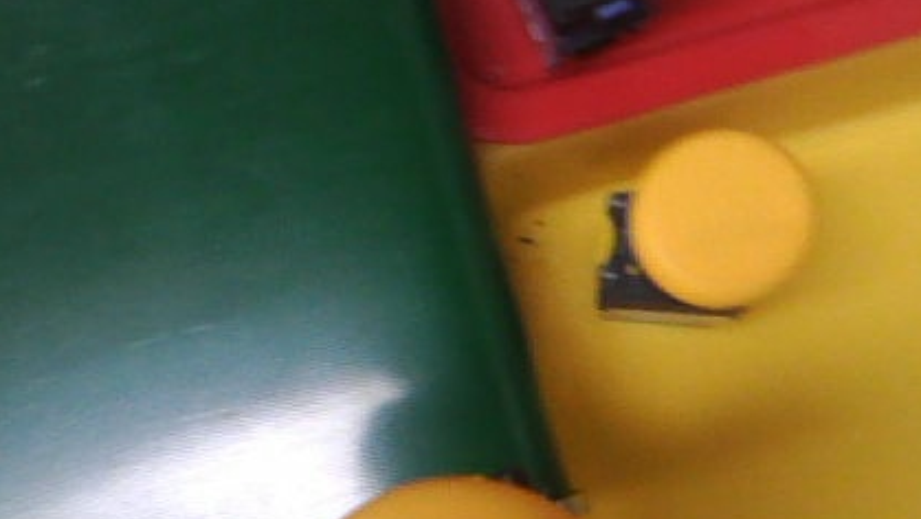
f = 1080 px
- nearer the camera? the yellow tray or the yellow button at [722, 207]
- The yellow button.
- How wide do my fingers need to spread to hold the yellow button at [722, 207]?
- Roughly 1.5 inches.
